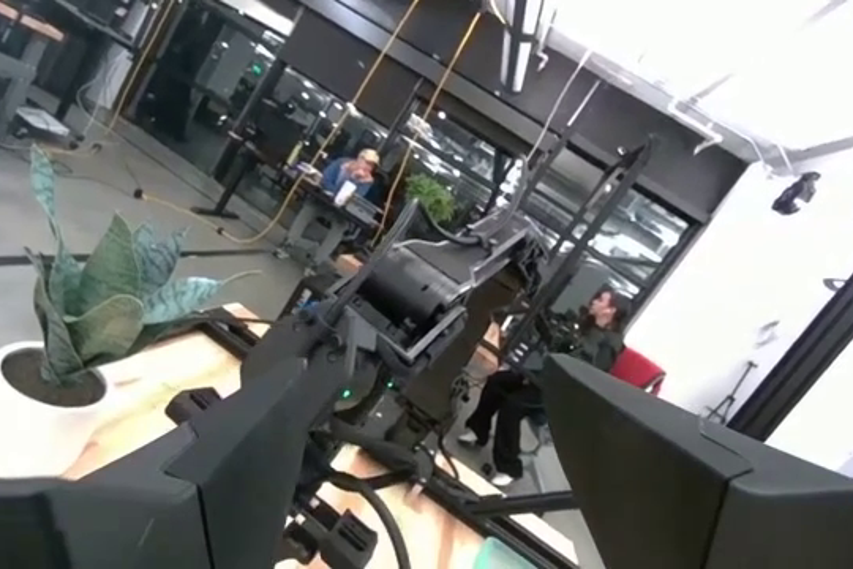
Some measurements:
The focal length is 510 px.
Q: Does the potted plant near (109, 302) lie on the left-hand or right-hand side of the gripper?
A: left
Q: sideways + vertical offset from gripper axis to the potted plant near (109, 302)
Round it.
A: It's 8 inches left and 3 inches down.
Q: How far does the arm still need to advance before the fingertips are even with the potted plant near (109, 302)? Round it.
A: Around 9 inches forward.
